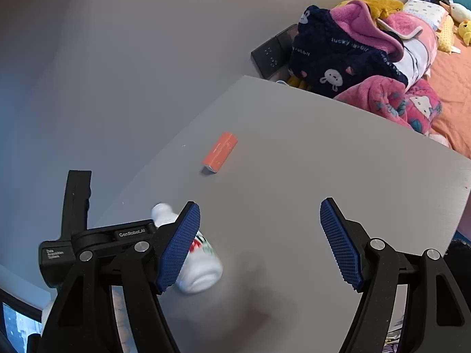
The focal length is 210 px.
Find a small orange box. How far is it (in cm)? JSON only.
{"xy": [215, 158], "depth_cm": 30.9}
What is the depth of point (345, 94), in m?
0.378
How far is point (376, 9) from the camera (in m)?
0.401
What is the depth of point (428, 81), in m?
0.550
